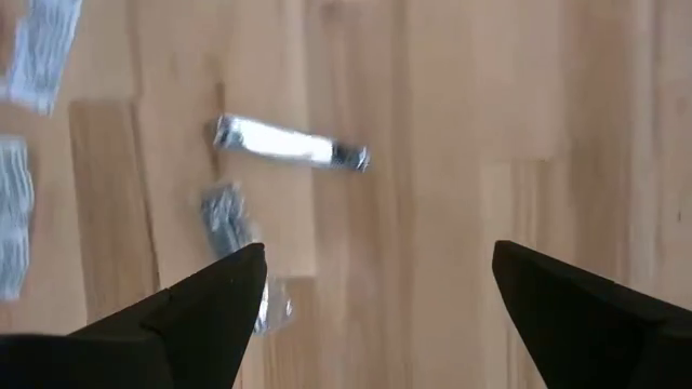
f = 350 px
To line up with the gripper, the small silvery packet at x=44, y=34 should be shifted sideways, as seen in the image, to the right.
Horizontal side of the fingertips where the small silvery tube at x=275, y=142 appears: left
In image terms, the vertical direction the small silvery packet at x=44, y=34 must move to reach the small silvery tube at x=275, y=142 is down.
